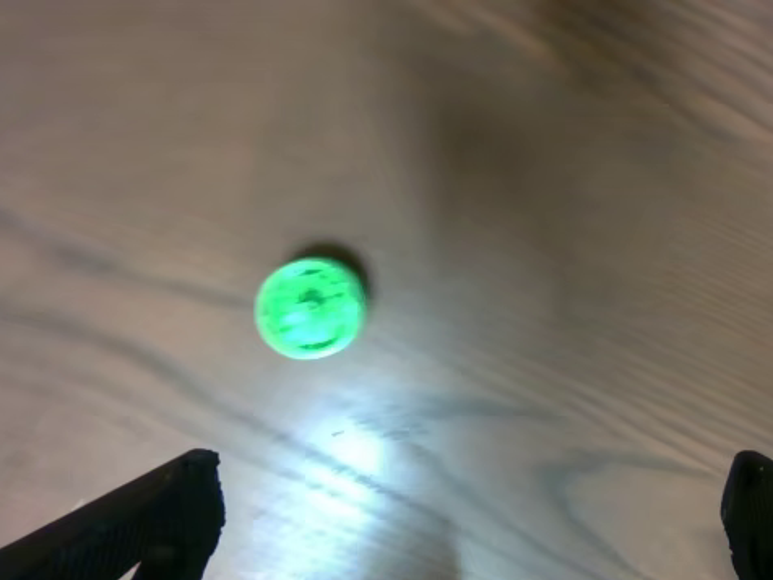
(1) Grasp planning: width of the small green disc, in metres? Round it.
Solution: 0.06
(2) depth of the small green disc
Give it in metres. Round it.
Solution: 0.27
